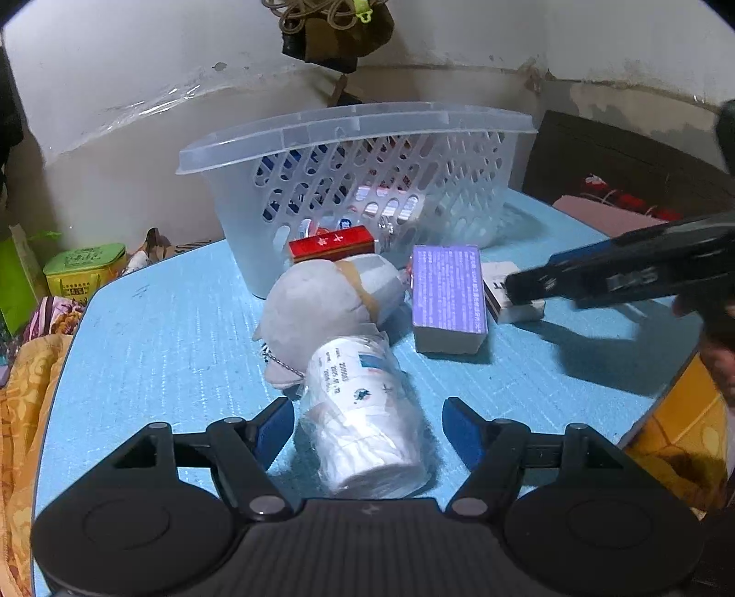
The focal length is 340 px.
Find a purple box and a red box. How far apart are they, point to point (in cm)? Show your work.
Purple box: at (448, 289), depth ≈ 17.3 cm
Red box: at (331, 241), depth ≈ 21.7 cm
Offset in the image plane ≈ 7.4 cm
Depth offset = 21.7 - 17.3 = 4.4 cm
Distance = √(offset in the image plane² + depth offset²) = √(7.4² + 4.4²) = 8.6 cm
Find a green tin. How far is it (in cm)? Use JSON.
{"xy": [85, 269], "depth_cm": 69.7}
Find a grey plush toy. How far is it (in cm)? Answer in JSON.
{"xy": [321, 299], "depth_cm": 16.5}
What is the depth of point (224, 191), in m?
0.189
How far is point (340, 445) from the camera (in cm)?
11.8
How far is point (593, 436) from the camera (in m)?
0.083
